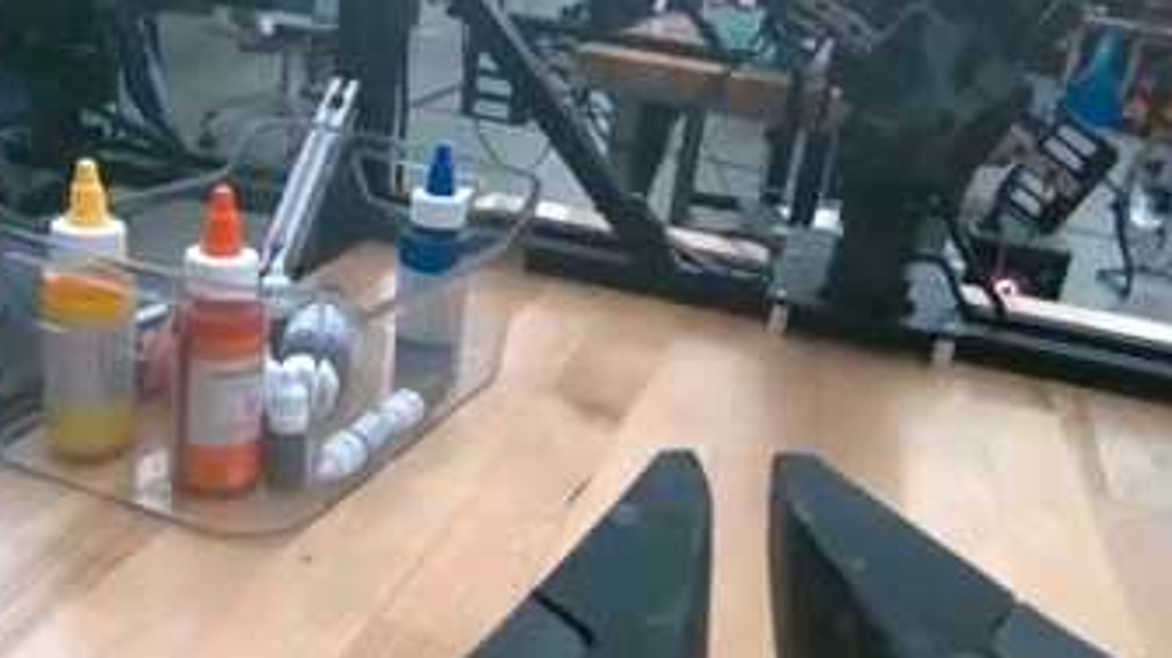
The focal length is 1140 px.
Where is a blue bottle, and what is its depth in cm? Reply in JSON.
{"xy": [428, 327], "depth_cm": 54.5}
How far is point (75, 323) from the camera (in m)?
0.45
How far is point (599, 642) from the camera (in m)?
0.07
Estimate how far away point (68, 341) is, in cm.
45.1
